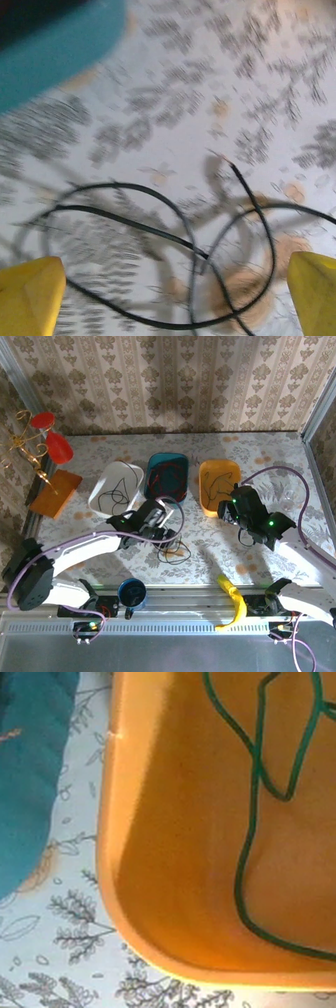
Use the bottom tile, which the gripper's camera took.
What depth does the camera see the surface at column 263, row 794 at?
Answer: 28.0cm
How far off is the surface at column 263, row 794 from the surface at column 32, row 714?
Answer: 10.3cm
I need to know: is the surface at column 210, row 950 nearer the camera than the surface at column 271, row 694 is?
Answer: yep
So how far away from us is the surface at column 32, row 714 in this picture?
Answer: 28.6cm
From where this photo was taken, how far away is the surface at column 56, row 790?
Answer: 31.8cm
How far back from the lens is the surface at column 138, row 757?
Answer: 25.1cm
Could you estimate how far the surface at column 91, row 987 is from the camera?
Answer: 28.6cm
